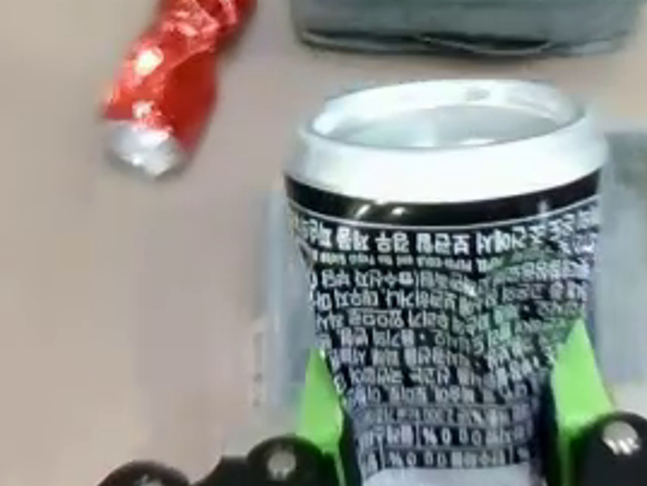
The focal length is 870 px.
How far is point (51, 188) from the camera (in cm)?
48.3
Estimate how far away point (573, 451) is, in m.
0.105
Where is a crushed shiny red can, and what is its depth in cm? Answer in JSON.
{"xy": [162, 102], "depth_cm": 45.9}
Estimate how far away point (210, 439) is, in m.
0.443
